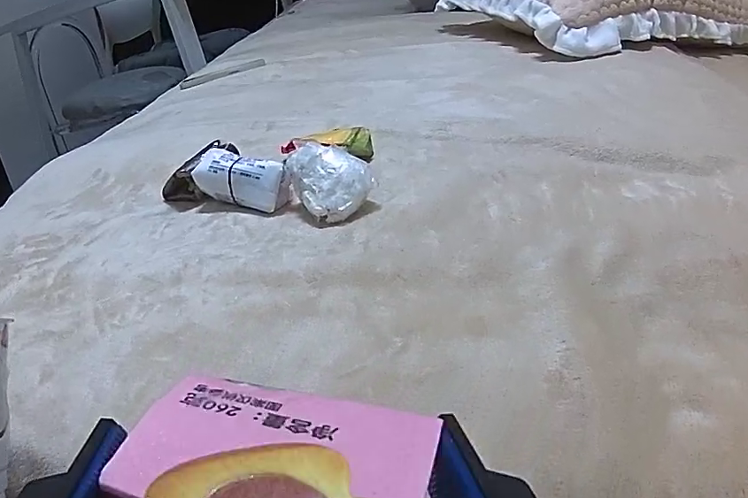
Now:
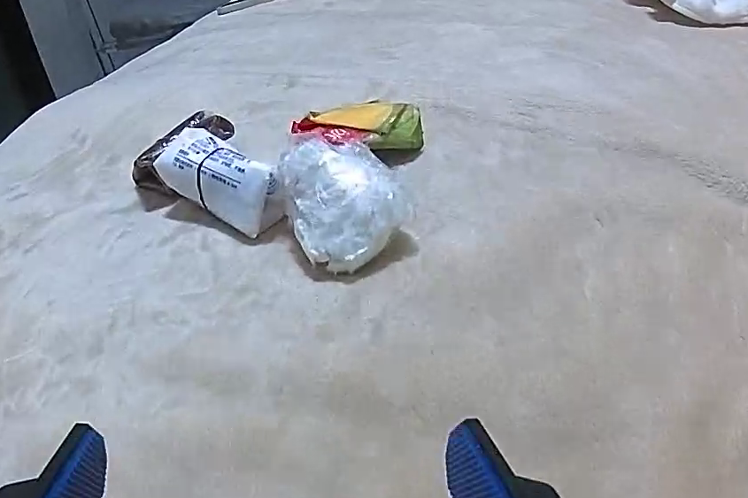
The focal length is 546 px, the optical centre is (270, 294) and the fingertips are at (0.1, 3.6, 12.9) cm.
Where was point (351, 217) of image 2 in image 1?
[340, 183]
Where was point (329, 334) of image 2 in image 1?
[336, 251]
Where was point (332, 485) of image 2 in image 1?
[359, 315]
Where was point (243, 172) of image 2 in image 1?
[264, 168]
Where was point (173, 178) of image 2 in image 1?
[207, 181]
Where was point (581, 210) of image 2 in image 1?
[482, 176]
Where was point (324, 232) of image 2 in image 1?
[324, 195]
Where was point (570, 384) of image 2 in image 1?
[487, 252]
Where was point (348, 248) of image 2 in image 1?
[340, 202]
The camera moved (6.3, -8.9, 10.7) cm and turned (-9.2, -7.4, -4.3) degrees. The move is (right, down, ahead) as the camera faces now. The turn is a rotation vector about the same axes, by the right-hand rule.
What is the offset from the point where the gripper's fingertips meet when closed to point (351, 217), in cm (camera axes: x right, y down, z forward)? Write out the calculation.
In image 1: (340, 183)
Lens distortion: small
Corrected for the turn = (340, 183) rotated by (9.2, 7.4, 4.3) degrees = (431, 92)
Disparity in y = 92 - 217 = -125 px
Pixels from centre = 92 - 294 = -202 px
Depth = (focal length · move down - pixels from centre · move ahead) / disparity = (546 · (-8.9) - (-202) · 10.7) / (-125) = (-4859.4 - (-2161.4)) / (-125) = -2698 / (-125) = 21.6 cm
Right of the camera = (x - centre x) · depth / focal length = (351 - 270) · 21.6 / 546 = 3.2 cm
Down from the camera = (y - centre y) · depth / focal length = (217 - 294) · 21.6 / 546 = -3.0 cm
From the fingertips = (right, down, depth) - fingertips = (3.2, -3.0, 21.6) - (0.1, 3.6, 12.9) = (3.1, -6.6, 8.7) cm
If I closed now, would that point be between the fingertips? no
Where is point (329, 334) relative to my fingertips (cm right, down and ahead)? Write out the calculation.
In image 1: (336, 251)
Lens distortion: small
Corrected for the turn = (336, 251) rotated by (9.2, 7.4, 4.3) degrees = (419, 167)
Disparity in y = 167 - 334 = -167 px
Pixels from centre = 167 - 294 = -127 px
Depth = (focal length · move down - pixels from centre · move ahead) / disparity = (546 · (-8.9) - (-127) · 10.7) / (-167) = (-4859.4 - (-1358.9)) / (-167) = -3500.5 / (-167) = 21.0 cm
Right of the camera = (x - centre x) · depth / focal length = (329 - 270) · 21.0 / 546 = 2.3 cm
Down from the camera = (y - centre y) · depth / focal length = (334 - 294) · 21.0 / 546 = 1.5 cm
From the fingertips = (right, down, depth) - fingertips = (2.3, 1.5, 21.0) - (0.1, 3.6, 12.9) = (2.2, -2.1, 8.1) cm
If I closed now, would that point be between the fingertips? no
